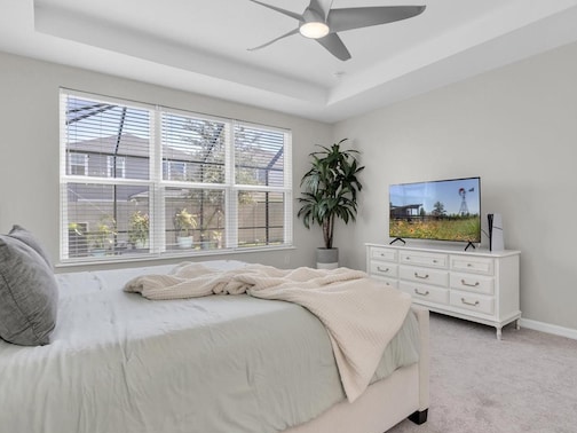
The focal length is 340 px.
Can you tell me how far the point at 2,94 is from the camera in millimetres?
3388

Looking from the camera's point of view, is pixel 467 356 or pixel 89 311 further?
pixel 467 356

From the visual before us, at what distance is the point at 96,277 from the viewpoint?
239cm

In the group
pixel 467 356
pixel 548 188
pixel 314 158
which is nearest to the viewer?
pixel 467 356

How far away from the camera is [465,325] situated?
328cm

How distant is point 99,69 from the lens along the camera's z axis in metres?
3.72

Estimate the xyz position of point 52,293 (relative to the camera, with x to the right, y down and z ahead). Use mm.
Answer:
(-884, 292, 1384)

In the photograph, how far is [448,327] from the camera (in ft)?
10.7

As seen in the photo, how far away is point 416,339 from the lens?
5.63ft

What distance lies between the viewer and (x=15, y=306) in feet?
4.01

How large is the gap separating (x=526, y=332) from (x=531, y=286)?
1.44ft

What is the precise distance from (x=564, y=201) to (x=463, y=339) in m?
1.57

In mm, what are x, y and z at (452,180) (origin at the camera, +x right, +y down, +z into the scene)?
(1735, -380, 3460)

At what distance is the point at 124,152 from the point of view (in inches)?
158

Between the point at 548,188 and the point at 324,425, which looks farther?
the point at 548,188

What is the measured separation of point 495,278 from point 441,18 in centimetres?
236

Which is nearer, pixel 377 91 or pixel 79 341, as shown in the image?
pixel 79 341

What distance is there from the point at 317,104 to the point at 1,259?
3989mm

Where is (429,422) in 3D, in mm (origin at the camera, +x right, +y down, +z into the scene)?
(756, 1093, 1761)

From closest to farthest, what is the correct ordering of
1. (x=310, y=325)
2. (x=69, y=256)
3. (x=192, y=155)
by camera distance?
(x=310, y=325)
(x=69, y=256)
(x=192, y=155)

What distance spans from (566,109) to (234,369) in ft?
11.5

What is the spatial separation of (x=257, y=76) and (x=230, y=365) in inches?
142

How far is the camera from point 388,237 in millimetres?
4632
